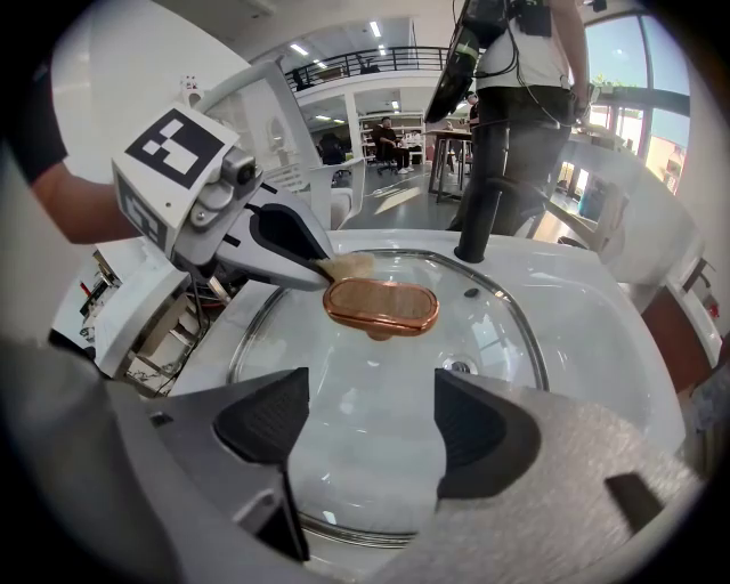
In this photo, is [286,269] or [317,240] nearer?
[286,269]

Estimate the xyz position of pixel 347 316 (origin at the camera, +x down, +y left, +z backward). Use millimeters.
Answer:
(20, 14, -103)

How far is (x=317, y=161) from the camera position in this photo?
0.43 m

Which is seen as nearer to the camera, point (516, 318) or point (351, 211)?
point (516, 318)

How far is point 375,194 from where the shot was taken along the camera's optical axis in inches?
89.21

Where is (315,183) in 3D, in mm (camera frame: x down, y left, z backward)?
(-313, 170, -472)

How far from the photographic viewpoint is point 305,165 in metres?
0.44

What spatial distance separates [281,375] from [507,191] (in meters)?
0.24

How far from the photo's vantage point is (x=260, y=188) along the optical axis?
0.422 feet

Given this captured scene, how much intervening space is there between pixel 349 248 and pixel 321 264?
144mm

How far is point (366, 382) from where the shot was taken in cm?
14.4

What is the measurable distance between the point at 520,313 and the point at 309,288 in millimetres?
231

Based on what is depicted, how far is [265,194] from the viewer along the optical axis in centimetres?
13.1

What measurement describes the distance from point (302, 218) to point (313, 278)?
60 mm

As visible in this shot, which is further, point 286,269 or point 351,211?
point 351,211

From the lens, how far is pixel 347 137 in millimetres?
3582

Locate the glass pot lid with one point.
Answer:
[480,309]

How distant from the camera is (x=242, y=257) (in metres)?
0.11
